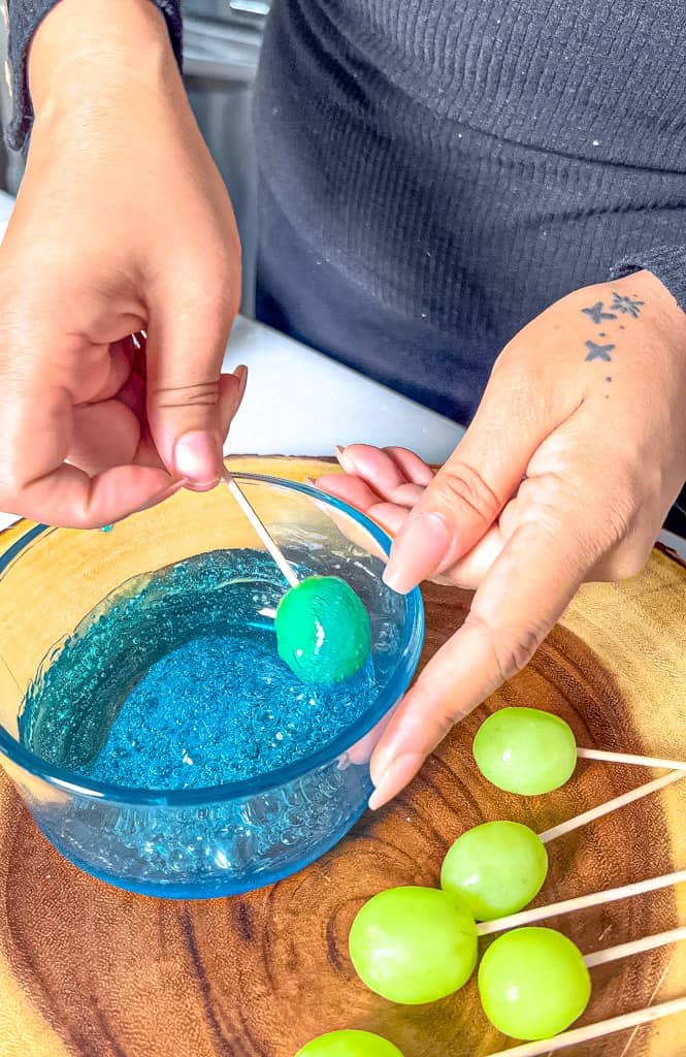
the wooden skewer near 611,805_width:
2 millimetres
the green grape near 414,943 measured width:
22 millimetres
